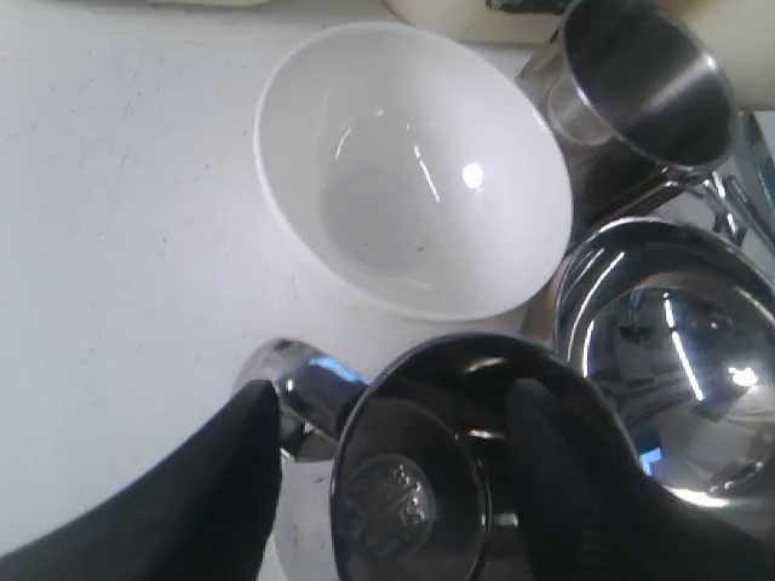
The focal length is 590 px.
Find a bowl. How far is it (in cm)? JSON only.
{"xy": [409, 166], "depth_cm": 26.3}
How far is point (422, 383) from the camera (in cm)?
17.3
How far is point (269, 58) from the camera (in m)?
0.26
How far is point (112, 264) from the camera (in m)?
0.20
